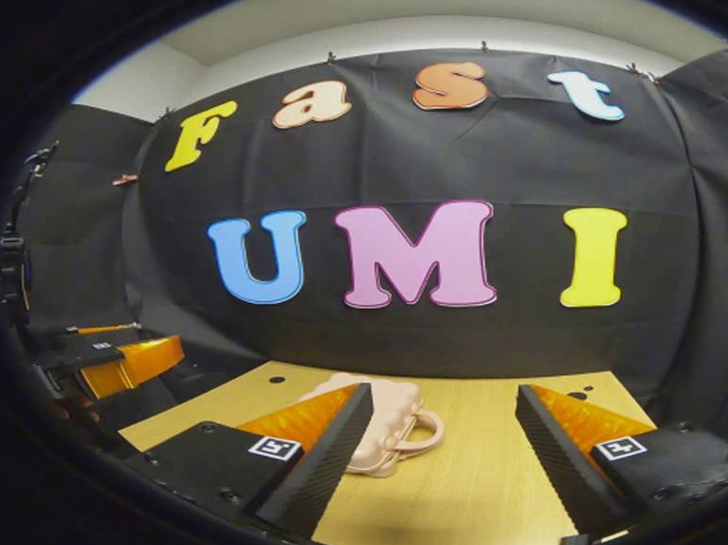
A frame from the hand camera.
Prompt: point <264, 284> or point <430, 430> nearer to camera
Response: Point <430, 430>

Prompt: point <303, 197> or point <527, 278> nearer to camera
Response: Point <527, 278>

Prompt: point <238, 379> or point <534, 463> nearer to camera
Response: Point <534, 463>

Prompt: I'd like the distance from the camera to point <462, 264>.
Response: ~0.598 meters

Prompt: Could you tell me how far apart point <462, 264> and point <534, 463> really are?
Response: ~0.514 meters

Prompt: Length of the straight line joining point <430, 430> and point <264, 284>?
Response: ~0.614 meters

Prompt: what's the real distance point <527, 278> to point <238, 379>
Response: ~0.937 meters

